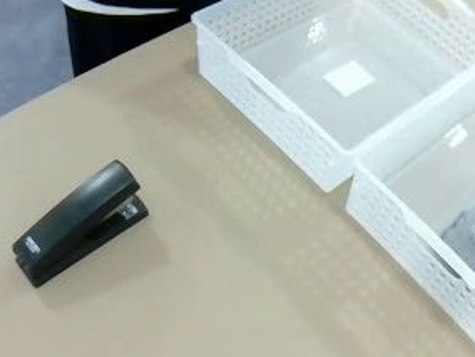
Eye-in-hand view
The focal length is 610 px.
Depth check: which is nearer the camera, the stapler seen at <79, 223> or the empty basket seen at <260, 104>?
The stapler
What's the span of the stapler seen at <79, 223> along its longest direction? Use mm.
About 116 mm
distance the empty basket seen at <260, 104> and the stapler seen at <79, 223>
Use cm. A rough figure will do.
About 21 cm
